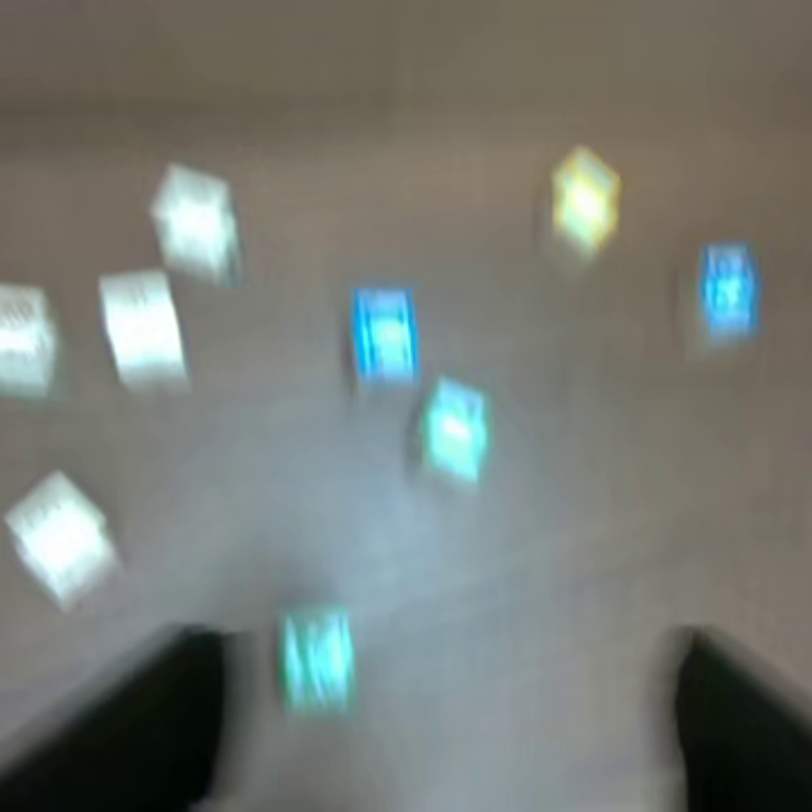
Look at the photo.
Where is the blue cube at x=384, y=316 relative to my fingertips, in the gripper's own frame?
2.0 centimetres left, then 4.3 centimetres down, then 26.3 centimetres forward
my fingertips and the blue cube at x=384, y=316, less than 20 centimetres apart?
no
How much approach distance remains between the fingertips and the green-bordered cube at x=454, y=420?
roughly 23.6 centimetres
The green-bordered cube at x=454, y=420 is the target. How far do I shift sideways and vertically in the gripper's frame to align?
1.4 centimetres right, then 8.5 centimetres down
